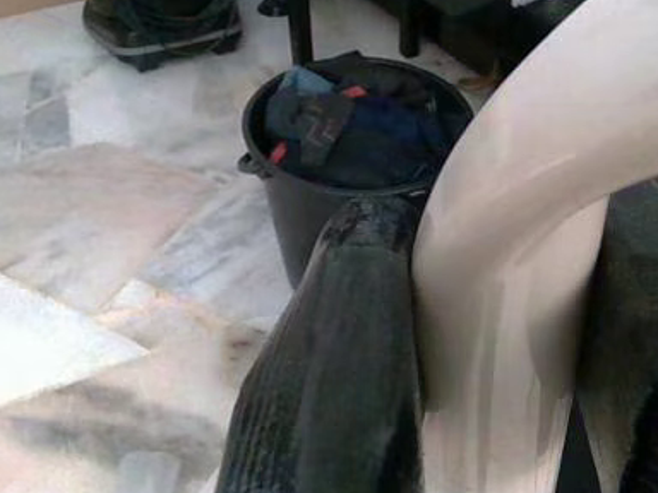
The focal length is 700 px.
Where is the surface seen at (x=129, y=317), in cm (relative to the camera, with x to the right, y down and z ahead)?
(-27.1, 9.6, 100.2)

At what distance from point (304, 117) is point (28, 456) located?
51.4 cm

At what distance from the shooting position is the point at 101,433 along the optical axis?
884 mm

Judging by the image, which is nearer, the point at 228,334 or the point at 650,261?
the point at 650,261

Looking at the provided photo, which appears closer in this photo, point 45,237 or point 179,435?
point 179,435

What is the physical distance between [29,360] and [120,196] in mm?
318

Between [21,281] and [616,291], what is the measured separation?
1097 mm

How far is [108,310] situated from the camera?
3.326 ft

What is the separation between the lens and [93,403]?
3.002 feet

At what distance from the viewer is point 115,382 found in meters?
0.932

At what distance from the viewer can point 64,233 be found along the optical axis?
1.123 m

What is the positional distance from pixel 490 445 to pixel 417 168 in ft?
2.387

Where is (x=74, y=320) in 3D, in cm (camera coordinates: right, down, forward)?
(-34.3, 10.0, 100.3)

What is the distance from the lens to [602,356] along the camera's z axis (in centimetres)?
6.6

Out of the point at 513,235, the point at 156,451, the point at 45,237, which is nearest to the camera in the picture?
the point at 513,235

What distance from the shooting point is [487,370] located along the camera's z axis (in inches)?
2.94

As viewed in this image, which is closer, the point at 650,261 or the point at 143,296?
the point at 650,261

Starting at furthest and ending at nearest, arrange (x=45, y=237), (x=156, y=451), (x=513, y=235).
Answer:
(x=45, y=237) → (x=156, y=451) → (x=513, y=235)

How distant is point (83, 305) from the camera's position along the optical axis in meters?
1.021

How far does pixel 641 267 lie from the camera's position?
65 millimetres

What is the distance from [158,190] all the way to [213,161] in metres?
0.106

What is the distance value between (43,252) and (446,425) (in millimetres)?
1102

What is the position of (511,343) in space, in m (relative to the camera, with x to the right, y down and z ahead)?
(0.019, 0.010, 0.071)
